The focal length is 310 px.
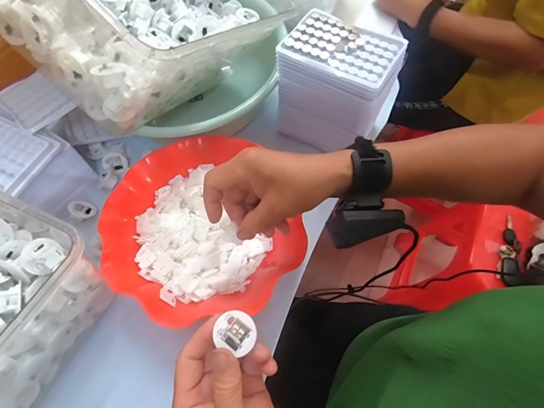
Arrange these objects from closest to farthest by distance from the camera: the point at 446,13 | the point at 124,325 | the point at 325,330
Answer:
the point at 124,325, the point at 325,330, the point at 446,13

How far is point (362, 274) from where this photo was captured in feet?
3.456

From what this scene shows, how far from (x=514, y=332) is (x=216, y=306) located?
253 millimetres

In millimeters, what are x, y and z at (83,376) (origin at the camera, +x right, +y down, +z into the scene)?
(-199, 182, 326)

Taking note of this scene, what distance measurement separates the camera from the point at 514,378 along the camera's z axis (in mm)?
200

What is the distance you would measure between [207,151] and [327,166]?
19.8cm

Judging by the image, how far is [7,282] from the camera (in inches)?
11.17

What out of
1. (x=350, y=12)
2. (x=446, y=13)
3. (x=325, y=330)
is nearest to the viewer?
(x=325, y=330)

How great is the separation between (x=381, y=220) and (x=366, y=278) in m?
0.846

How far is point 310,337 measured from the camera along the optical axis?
50.0 cm

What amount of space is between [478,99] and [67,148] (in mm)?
798

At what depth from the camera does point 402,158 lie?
0.880 feet

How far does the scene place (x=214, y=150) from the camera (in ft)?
1.332

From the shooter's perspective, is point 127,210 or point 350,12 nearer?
point 127,210

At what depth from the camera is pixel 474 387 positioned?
219 mm

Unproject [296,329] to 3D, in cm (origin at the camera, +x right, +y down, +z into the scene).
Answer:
(4.1, 20.5, 50.6)

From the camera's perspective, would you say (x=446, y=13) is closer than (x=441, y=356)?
No

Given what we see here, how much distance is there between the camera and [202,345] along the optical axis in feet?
0.783

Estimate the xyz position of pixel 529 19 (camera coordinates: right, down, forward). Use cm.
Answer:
(41.4, -29.7, 49.5)

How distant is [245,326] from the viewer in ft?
0.793

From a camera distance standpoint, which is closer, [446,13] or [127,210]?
[127,210]

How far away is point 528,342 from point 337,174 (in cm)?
17.4

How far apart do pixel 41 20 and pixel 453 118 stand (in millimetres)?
806
